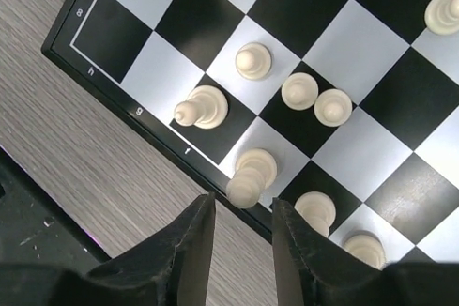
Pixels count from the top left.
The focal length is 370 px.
Question: If I pad the canvas so the white pawn at (448, 12) ends up centred, which side needs no padding, right or left? Format: JSON
Answer: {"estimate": "left"}

Question: A box must be placed so both the square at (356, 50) and the white pawn at (448, 12) are to its left in the image. Which one should it sit just beside, the white pawn at (448, 12) or the square? Format: JSON
Answer: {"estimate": "the white pawn"}

Question: Measured horizontally, which side edge of the photo is a longer distance from the square: right or left? Format: JSON
Answer: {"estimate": "left"}

Question: Which of the image's two halves, right or left, should you print if you want the part of the black-and-white checkered chessboard at (436, 165) out of the print? Format: JSON
Answer: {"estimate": "left"}

Question: If the photo is revealed on screen with an upward wipe, which of the square or the small cream-white plastic pawn at (256, 168) shows up first? Format: JSON
Answer: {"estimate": "the small cream-white plastic pawn"}

